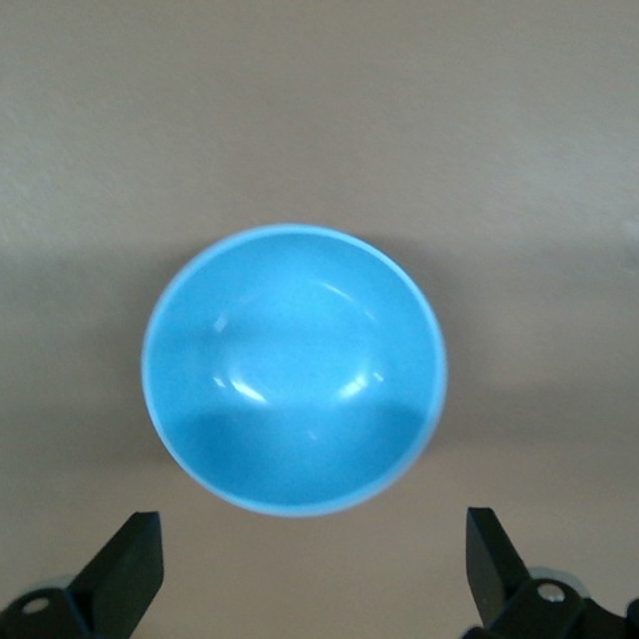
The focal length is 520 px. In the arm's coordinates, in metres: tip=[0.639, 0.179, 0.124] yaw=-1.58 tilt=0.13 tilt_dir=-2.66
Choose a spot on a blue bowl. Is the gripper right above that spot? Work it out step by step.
Blue bowl: at (293, 366)
Spot straight below the gripper: (316, 399)
Error right in the picture ≈ -0.012 m
Error up in the picture ≈ 0.018 m
Picture right, in the arm's axes = (cos(yaw), sin(yaw)) = (cos(-1.58), sin(-1.58)) = (-0.009, -1.000)
Picture up, in the arm's axes = (-sin(yaw), cos(yaw)) = (1.000, -0.009)
Move = error right * picture right + error up * picture up = -0.012 * (-0.009, -1.000) + 0.018 * (1.000, -0.009) = (0.018, 0.012) m
Target = tip + move = (0.639, 0.179) + (0.018, 0.012) = (0.657, 0.191) m
Length of the move = sqrt(0.018^2 + 0.012^2) = 0.022 m
Lined up (within 0.02 m)? 0.022 >= 0.02, so no
